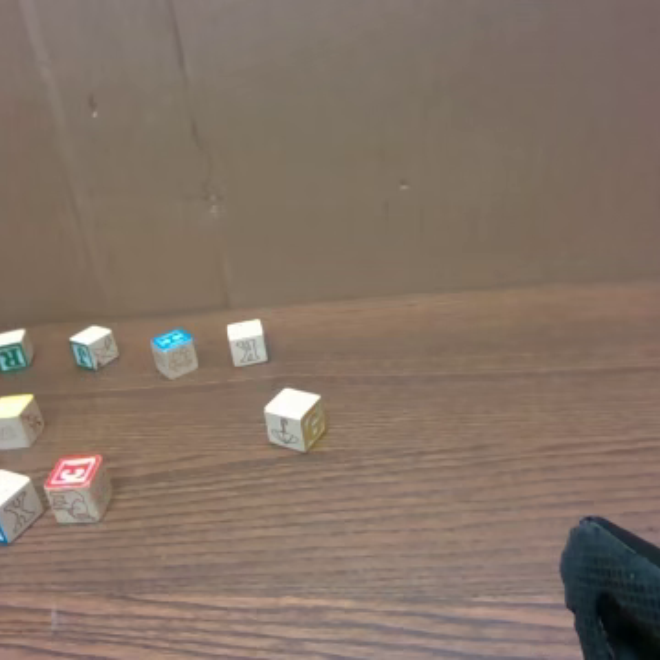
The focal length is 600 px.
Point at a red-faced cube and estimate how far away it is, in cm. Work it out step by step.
Location: (79, 483)
Opposite edges: (75, 458), (80, 522)
Size in pixels = √((80 − 75)² + (522 − 458)²) = 64 px
Actual size ≈ 4.0 cm
Distance from the camera = focal length × actual size / size in pixels = 600 × 4.0 / 64 = 37.5 cm
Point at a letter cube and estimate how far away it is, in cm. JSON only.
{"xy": [2, 503], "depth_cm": 36.0}
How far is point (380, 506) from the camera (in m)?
0.349
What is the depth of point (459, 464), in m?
0.372
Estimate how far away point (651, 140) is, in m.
0.525
